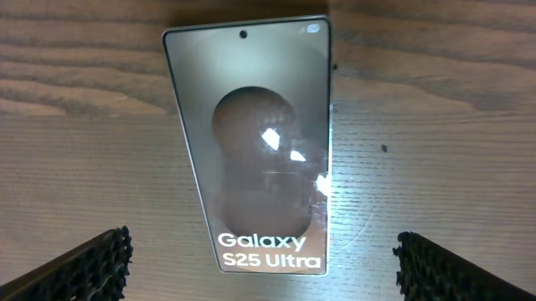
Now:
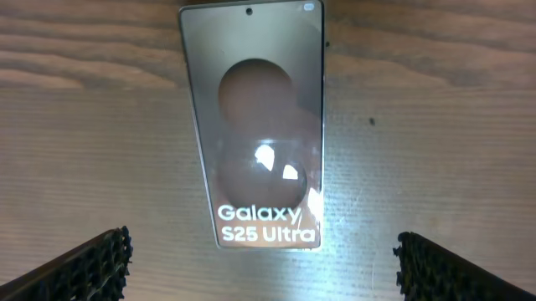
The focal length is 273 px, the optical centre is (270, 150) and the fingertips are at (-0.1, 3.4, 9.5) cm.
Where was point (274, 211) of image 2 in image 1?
[277, 240]
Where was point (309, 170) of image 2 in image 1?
[314, 201]
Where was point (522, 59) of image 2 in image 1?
out of view
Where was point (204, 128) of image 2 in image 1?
[199, 159]
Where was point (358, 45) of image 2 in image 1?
[371, 67]
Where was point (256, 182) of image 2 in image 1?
[258, 212]
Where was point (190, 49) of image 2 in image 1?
[178, 75]
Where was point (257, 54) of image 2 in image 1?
[254, 82]
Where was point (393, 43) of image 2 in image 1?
[411, 65]
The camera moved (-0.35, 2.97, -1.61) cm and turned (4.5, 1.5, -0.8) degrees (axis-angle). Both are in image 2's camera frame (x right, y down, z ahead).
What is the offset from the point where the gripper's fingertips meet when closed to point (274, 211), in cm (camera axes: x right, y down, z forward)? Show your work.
In image 1: (277, 240)
Lens distortion: small
With the camera's turn undone = (277, 240) rotated by (-4.5, -1.5, 0.8) degrees = (269, 264)
Parallax in y = 264 - 211 = 53 px
Pixels from centre = 264 - 150 = 114 px
Depth = (focal length * move down - pixels from centre * move ahead) / parallax = (273 * 2.97 - 114 * (-1.61)) / 53 = (810.81 - (-183.54)) / 53 = 994.35 / 53 = 18.8 cm
Right of the camera = (x - centre x) * depth / focal length = (274 - 270) * 18.8 / 273 = 0.3 cm
Down from the camera = (y - centre y) * depth / focal length = (211 - 150) * 18.8 / 273 = 4.2 cm
From the fingertips = (right, down, depth) - fingertips = (0.3, 4.2, 18.8) - (-0.1, 3.4, 9.5) = (0.4, 0.8, 9.3) cm
Is that point where the fingertips would close? no
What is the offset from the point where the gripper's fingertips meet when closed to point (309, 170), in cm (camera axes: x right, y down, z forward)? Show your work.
In image 1: (314, 201)
Lens distortion: small
With the camera's turn undone = (314, 201) rotated by (-4.5, -1.5, 0.8) degrees = (307, 224)
Parallax in y = 224 - 170 = 54 px
Pixels from centre = 224 - 150 = 74 px
Depth = (focal length * move down - pixels from centre * move ahead) / parallax = (273 * 2.97 - 74 * (-1.61)) / 54 = (810.81 - (-119.14)) / 54 = 929.95 / 54 = 17.2 cm
Right of the camera = (x - centre x) * depth / focal length = (309 - 270) * 17.2 / 273 = 2.5 cm
Down from the camera = (y - centre y) * depth / focal length = (170 - 150) * 17.2 / 273 = 1.3 cm
From the fingertips = (right, down, depth) - fingertips = (2.5, 1.3, 17.2) - (-0.1, 3.4, 9.5) = (2.6, -2.1, 7.7) cm
Is that point where the fingertips would close? no
